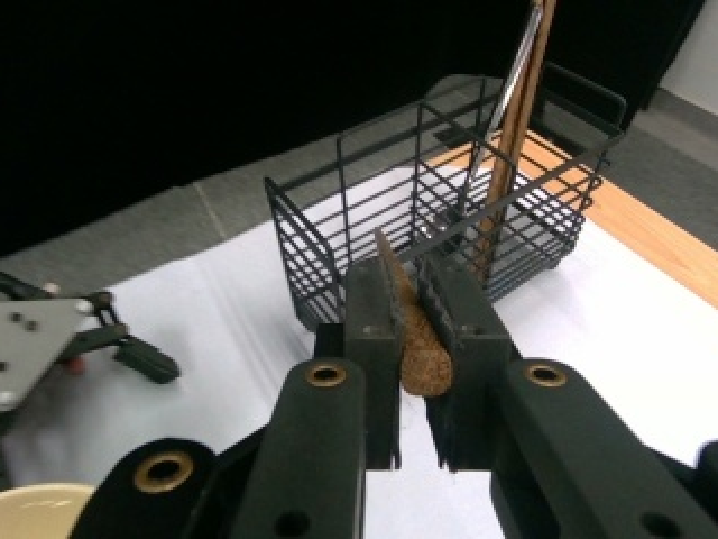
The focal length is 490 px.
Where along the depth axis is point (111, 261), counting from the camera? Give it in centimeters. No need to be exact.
I'd estimate 117cm.
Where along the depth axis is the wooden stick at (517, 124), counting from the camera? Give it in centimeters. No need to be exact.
I'd estimate 32cm.
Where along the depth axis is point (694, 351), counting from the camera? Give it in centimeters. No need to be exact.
I'd estimate 34cm.
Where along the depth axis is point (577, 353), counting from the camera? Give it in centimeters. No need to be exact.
I'd estimate 34cm.
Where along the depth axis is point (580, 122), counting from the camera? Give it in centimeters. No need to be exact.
I'd estimate 163cm.
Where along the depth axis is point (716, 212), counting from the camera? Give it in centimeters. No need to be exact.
I'd estimate 134cm.
